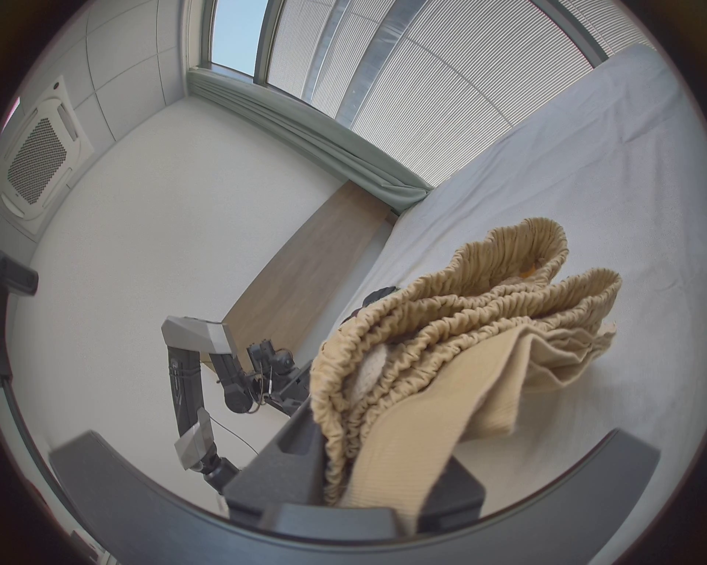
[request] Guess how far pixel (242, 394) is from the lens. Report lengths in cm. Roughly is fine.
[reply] 31 cm
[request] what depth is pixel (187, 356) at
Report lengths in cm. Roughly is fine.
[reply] 29 cm
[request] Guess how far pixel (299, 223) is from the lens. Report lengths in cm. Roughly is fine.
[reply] 114 cm
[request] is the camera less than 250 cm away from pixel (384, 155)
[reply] yes
